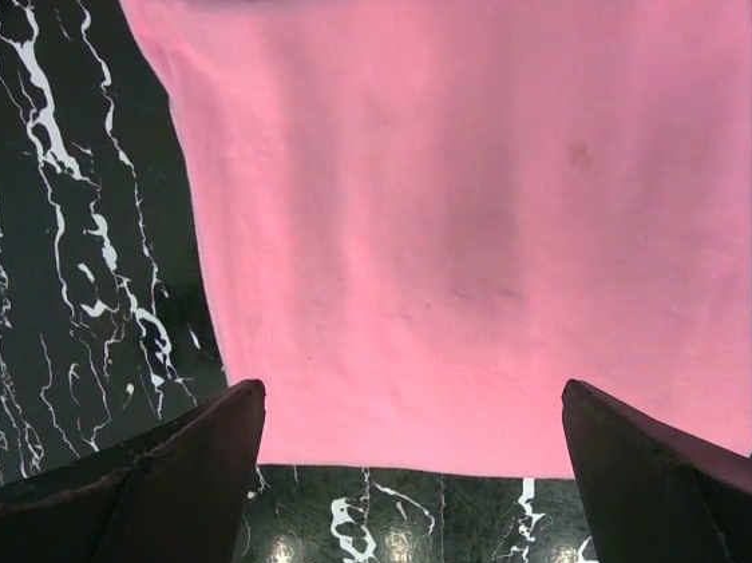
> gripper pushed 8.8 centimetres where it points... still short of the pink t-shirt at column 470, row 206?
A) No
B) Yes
A)
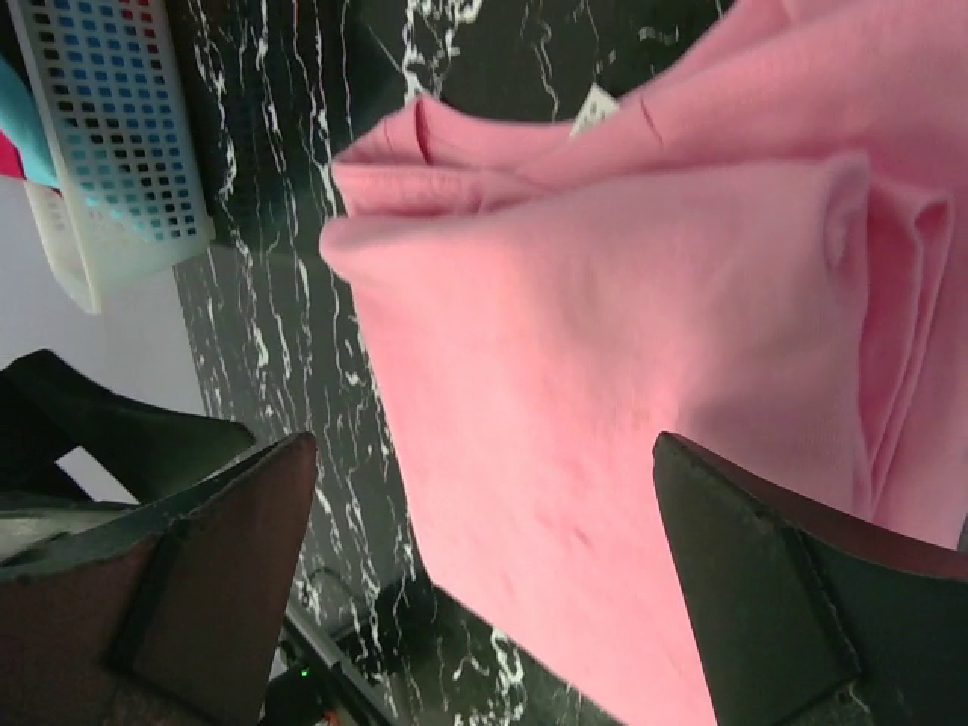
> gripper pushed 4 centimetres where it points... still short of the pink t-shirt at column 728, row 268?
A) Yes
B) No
B)
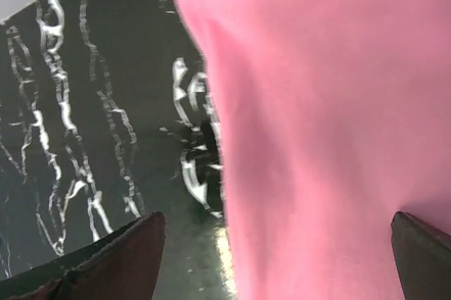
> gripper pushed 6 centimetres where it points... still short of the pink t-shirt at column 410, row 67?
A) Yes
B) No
B)
